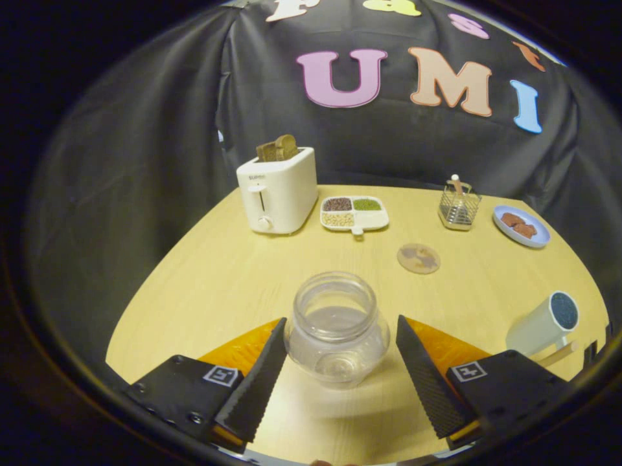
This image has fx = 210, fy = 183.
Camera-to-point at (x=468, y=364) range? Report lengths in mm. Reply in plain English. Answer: Depth: 55 mm.
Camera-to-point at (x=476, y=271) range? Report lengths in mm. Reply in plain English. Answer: Depth: 306 mm.
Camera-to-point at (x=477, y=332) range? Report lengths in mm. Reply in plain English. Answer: Depth: 209 mm.
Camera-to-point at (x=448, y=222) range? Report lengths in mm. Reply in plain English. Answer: Depth: 413 mm.
